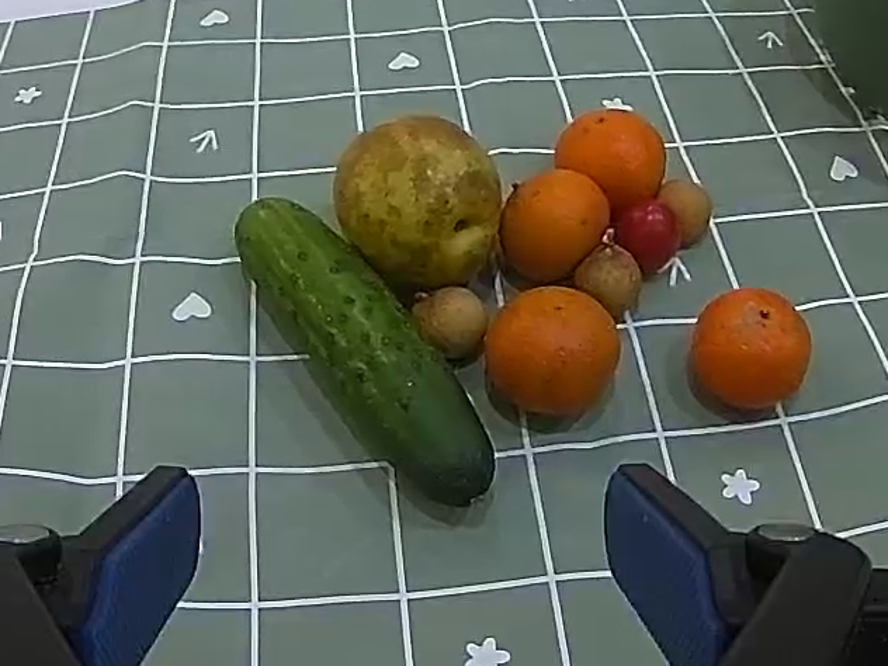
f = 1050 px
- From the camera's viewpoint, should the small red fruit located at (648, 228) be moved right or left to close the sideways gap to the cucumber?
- left
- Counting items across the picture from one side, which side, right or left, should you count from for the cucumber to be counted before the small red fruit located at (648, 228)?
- left
